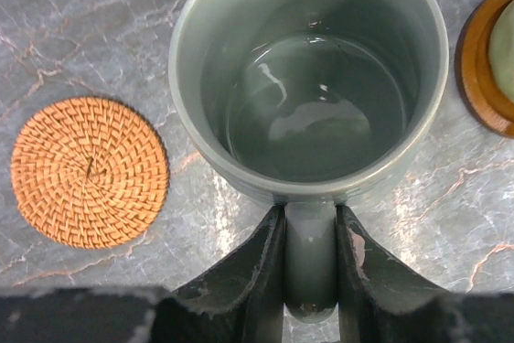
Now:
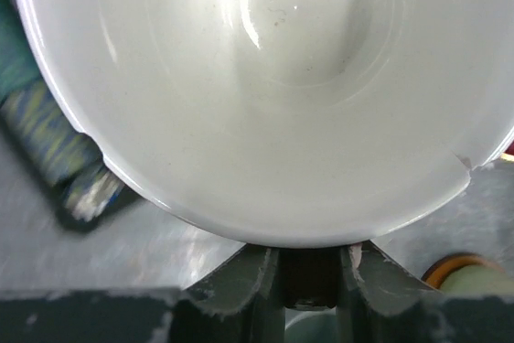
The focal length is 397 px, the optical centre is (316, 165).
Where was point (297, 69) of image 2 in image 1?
out of view
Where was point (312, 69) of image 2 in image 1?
out of view
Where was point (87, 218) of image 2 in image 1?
out of view
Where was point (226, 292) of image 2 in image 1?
on the gripper
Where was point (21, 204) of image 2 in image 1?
out of view
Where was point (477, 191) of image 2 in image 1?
out of view
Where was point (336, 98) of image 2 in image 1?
out of view
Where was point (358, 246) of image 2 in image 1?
on the gripper
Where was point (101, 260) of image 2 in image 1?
out of view
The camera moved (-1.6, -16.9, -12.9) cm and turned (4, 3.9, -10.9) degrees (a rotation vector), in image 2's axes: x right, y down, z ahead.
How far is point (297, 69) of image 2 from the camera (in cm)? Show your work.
Match in image 1: out of view, so can't triangulate
Estimated depth: about 15.6 cm
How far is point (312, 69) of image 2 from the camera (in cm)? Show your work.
Match in image 1: out of view, so can't triangulate
Estimated depth: about 15.6 cm
